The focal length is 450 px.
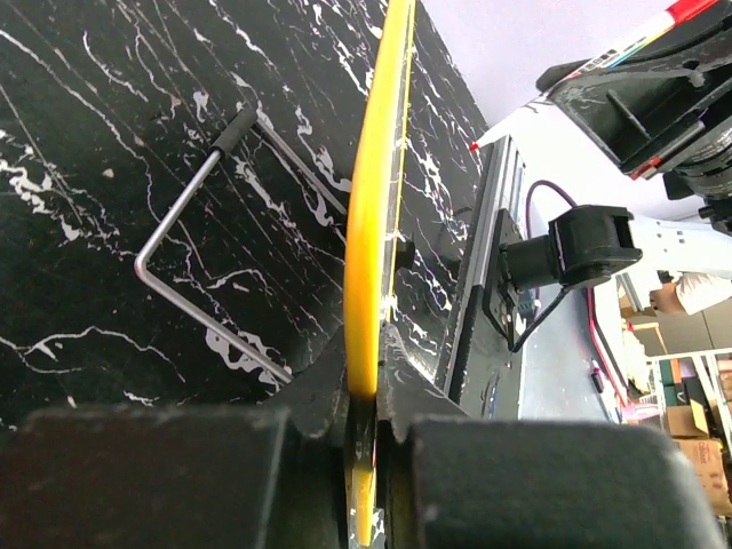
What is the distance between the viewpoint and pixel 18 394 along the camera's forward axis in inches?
6.62

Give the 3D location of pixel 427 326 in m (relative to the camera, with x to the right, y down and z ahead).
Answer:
(0.055, 0.044, 0.412)

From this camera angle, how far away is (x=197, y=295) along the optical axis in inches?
9.33

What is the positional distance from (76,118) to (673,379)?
4.205 meters

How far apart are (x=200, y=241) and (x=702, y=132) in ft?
1.025

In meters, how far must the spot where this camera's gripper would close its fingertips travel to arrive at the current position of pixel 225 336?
0.121

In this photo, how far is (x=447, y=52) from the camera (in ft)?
2.082

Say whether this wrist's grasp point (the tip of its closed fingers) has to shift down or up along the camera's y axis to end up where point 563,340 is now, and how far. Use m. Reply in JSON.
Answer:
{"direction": "down", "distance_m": 0.081}

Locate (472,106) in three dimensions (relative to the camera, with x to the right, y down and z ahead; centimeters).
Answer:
(15.7, -25.7, 66.3)

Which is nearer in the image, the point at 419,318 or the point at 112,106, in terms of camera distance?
the point at 112,106

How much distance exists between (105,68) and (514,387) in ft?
1.591

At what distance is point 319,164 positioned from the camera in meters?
0.345

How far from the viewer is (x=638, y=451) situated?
0.033 meters

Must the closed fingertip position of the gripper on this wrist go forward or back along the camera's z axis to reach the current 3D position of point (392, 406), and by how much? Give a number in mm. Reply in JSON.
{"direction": "back", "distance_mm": 61}

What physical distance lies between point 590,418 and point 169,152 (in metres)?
0.761

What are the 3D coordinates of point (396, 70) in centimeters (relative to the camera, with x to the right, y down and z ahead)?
(0.6, -4.5, 9.6)

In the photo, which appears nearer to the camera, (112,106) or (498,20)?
(112,106)

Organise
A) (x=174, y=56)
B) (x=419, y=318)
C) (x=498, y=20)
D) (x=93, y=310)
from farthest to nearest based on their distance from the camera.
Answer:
1. (x=498, y=20)
2. (x=419, y=318)
3. (x=174, y=56)
4. (x=93, y=310)

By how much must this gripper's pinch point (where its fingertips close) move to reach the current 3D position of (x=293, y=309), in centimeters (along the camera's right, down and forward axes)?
(-4.6, 0.1, 13.9)

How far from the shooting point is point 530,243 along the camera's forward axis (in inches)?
21.97

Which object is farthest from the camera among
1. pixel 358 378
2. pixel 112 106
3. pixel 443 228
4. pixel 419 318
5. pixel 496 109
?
pixel 496 109

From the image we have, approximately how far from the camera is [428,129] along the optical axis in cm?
51.8

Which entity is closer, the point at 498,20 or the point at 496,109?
the point at 498,20

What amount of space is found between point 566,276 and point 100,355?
0.474 meters

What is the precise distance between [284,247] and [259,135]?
79mm

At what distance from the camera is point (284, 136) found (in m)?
0.322

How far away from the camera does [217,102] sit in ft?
0.917
